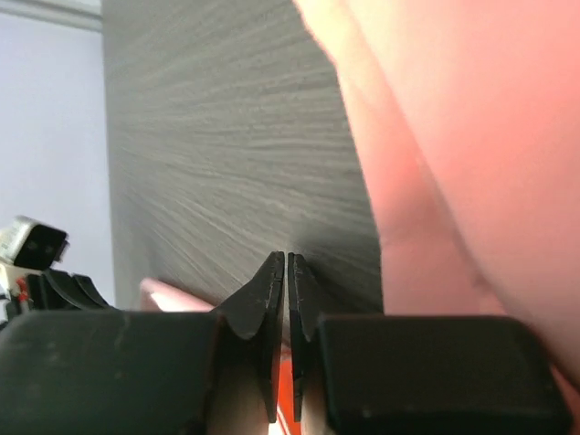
Estimate the camera's range to the spot at pixel <477, 23>. ~8.0 centimetres
Does the camera see the spot at pixel <70, 380> from a shorter distance than the spot at pixel <210, 220>? (yes/no) yes
Could you work out the distance between the spot at pixel <363, 192> and the spot at pixel <477, 23>? ~5.4 centimetres
Which one is farther, camera-wise: the spot at pixel <458, 219> or the spot at pixel <201, 57>? the spot at pixel <201, 57>
distance camera the spot at pixel <363, 192> ~11.5 centimetres
Is the spot at pixel <564, 226> out past 3 centimetres from the camera? (yes/no) yes
